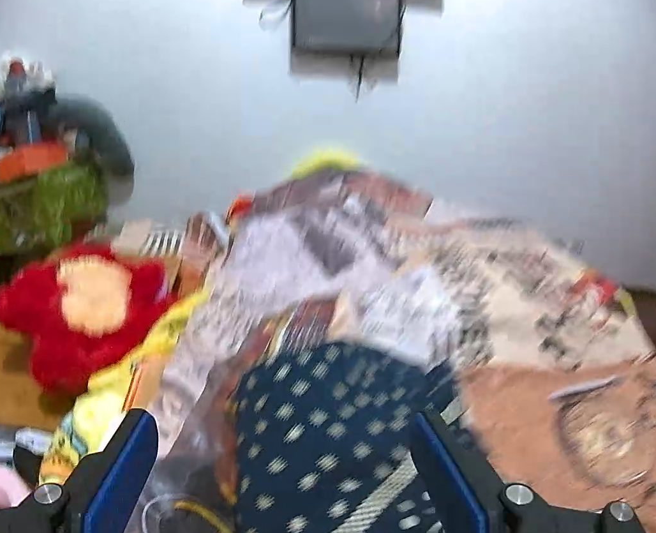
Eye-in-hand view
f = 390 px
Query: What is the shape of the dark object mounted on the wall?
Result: The dark object on the wall is roughly rectangular.
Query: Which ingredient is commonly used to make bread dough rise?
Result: Yeast
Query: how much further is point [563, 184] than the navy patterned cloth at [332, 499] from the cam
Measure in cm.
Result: 137.8
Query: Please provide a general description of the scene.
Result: A large heap of assorted printed fabrics fills much of the view in front of a pale, plain wall. Various other belongings are piled on the left side, and a dark device with a hanging cable is fixed to the wall above. Two gripper fingers extend into the view from the bottom edge.
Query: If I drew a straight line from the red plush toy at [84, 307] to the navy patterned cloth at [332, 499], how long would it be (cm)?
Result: 43.5
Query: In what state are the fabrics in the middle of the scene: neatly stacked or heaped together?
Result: Heaped together untidily
